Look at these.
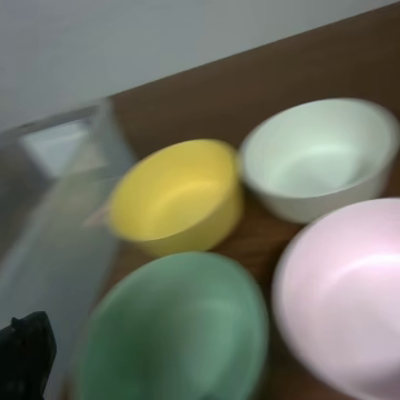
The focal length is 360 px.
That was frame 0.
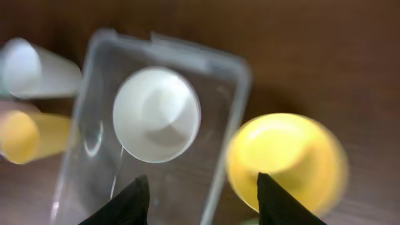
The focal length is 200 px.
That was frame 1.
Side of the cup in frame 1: left.
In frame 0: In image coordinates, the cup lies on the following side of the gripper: right.
